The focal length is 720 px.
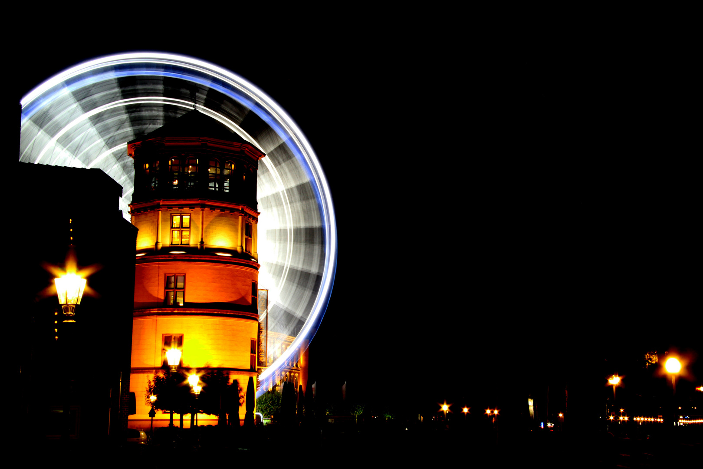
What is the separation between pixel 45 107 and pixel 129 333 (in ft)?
52.9

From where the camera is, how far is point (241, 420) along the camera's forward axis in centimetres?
5484

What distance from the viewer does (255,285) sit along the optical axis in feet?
189

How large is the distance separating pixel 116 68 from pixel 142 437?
23870 mm

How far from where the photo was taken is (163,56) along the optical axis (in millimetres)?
47812

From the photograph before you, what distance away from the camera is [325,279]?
53.1 meters

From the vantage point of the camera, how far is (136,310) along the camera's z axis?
176ft

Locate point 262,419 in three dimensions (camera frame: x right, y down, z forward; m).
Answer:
(-8.68, 18.02, 70.44)

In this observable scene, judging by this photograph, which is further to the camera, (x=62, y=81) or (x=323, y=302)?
(x=323, y=302)

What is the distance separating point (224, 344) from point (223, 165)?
45.2 feet

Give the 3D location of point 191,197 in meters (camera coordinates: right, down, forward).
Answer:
(-12.14, -2.78, 54.94)

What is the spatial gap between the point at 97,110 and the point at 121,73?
13.4 feet

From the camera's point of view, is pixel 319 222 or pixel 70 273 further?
pixel 319 222

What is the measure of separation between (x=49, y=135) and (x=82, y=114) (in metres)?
3.12

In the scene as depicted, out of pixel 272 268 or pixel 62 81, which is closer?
pixel 62 81

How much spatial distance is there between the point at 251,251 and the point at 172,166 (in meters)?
9.03

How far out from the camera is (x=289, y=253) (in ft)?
199

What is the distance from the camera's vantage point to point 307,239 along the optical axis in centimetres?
5919

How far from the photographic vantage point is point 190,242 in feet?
180

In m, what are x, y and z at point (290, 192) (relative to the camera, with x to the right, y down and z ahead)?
(-5.09, -3.49, 60.38)

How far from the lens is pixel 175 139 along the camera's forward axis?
2169 inches

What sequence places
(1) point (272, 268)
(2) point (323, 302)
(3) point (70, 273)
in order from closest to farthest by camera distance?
(3) point (70, 273) → (2) point (323, 302) → (1) point (272, 268)

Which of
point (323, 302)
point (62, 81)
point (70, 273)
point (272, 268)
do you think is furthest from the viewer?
point (272, 268)
